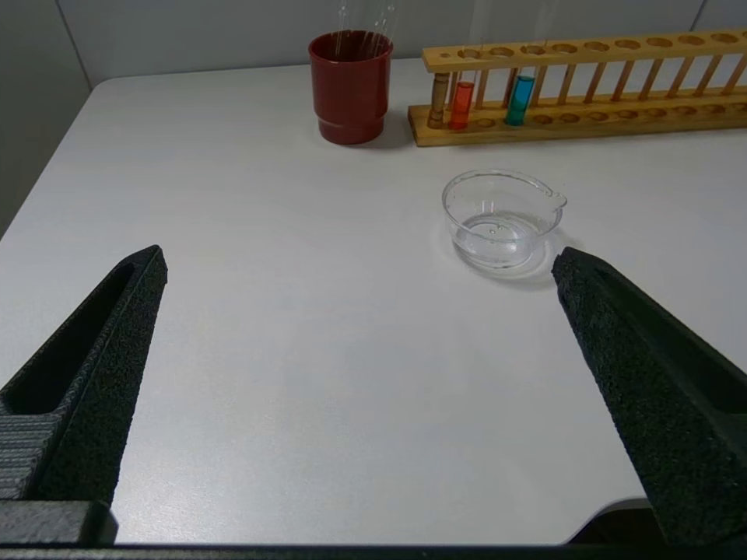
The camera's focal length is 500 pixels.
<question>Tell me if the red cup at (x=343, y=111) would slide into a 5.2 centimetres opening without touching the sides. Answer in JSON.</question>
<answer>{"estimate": false}</answer>
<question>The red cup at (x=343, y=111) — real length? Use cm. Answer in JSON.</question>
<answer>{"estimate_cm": 11.4}</answer>
